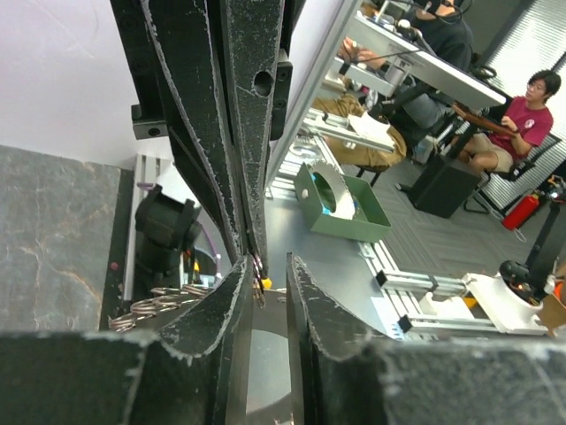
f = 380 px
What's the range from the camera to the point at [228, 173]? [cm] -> Maybe 15.0 cm.
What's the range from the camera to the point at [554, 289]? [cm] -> Maybe 90.5 cm.
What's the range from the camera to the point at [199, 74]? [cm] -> Maybe 13.8 cm.
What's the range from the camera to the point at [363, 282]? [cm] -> Maybe 80.0 cm.
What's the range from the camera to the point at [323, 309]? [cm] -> Maybe 8.9 cm.
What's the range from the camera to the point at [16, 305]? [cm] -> Maybe 46.9 cm.
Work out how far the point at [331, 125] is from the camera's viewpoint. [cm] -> 144.3 cm from the camera.
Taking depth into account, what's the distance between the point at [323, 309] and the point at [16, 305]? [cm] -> I'd say 52.2 cm.
